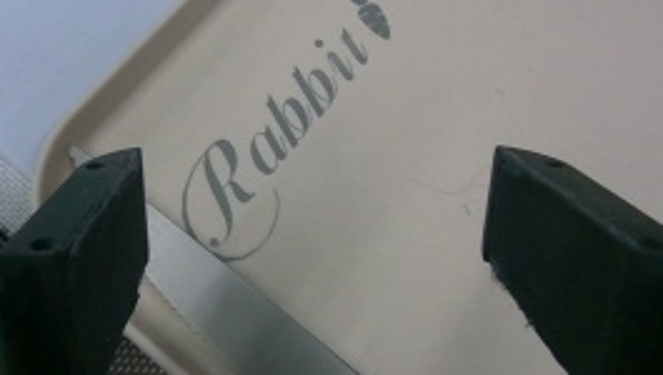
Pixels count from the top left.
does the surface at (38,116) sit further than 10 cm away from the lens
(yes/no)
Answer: yes
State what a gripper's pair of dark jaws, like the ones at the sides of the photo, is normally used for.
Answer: They are normally used for grasping and holding objects.
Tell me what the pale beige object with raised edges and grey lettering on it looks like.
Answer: It looks like a tray with a raised rim.
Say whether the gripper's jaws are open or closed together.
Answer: The jaws are open, with a wide gap between them.
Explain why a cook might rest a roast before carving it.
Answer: Resting lets the juices settle back into the meat so that less runs out when it is cut.
